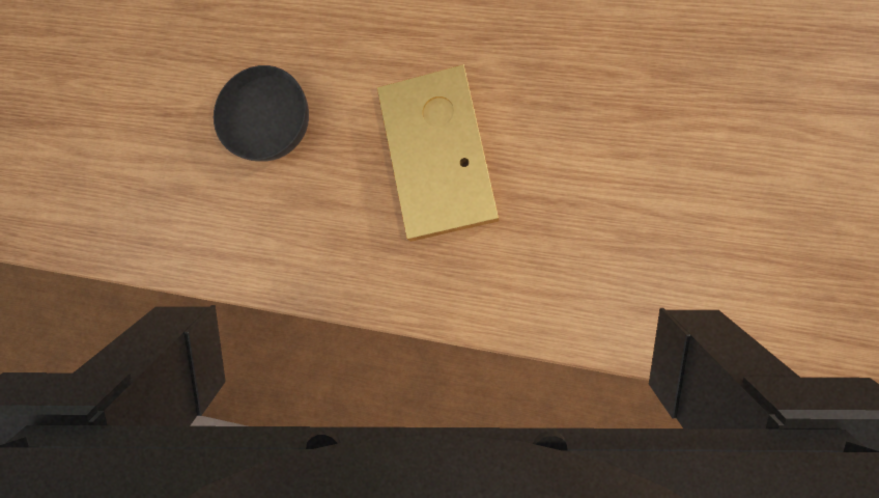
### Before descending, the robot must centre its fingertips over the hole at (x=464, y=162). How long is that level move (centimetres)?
Approximately 13.4 cm

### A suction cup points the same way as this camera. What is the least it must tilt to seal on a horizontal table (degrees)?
Approximately 11 deg

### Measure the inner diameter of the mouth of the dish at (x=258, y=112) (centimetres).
Approximately 8.6 cm

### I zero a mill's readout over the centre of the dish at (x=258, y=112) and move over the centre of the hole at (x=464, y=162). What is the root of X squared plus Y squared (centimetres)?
Approximately 19.4 cm

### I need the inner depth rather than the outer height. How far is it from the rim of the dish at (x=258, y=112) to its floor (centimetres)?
Approximately 1.4 cm

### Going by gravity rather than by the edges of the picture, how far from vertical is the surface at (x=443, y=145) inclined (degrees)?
Approximately 90 deg

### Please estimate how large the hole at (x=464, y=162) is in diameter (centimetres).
Approximately 0.8 cm

